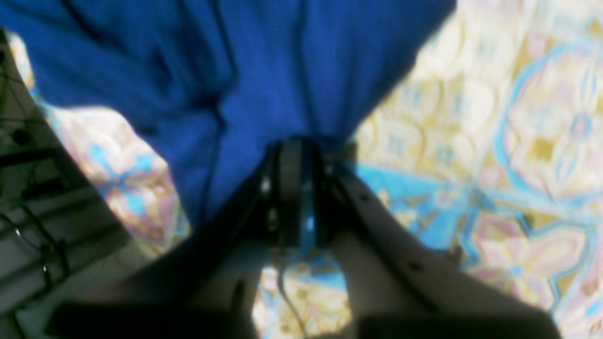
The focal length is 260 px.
For this image, determine the depth of the spot at pixel (577, 54).
=> 128 mm
What's the camera's distance to the spot at pixel (397, 141)?
=> 151 mm
Looking at this photo, what's the depth of the spot at pixel (591, 244)?
=> 148 mm
